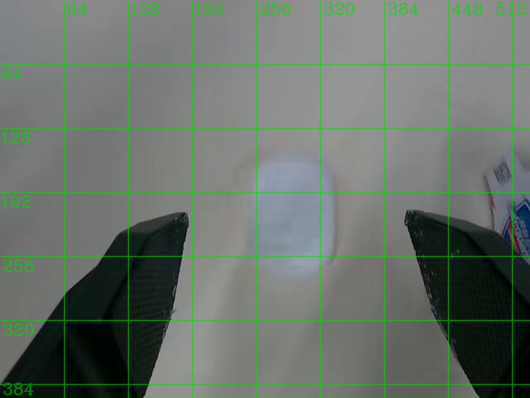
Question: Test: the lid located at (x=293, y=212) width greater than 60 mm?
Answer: No.

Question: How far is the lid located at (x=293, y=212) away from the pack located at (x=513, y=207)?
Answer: 86 mm.

